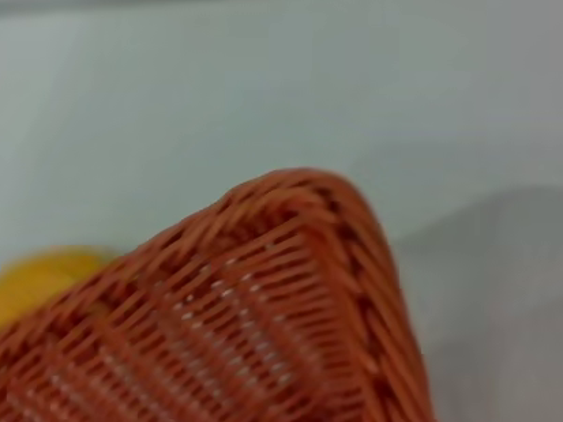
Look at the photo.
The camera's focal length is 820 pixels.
- How far does the banana at (22, 291) lie from the point of view of this shot? (in mm) No need to be exact. Number only.
= 473
- Identify whichever of pixel (484, 199) and pixel (315, 132) lies farther from the camera.
= pixel (315, 132)
- Please tell me the depth of pixel (316, 98) as seen from the camera. (in mm) No need to be exact. Number only.
= 442
- Tell me the distance from the viewpoint to pixel (460, 38). (in mm) No need to be exact. Number only.
= 417
- Roughly how far is the banana at (22, 291) from pixel (143, 42) in the actual scene? (in mm) No need to be exact. Number only.
= 176
- Are the camera and pixel (143, 42) separated by more than 330 mm?
= Yes
- depth from camera for pixel (71, 274)
(in mm) No need to be exact. Number only.
= 460
- I'd like to know the distance between pixel (246, 154) and pixel (71, 274). (in mm) No need to be exact. Number only.
= 120
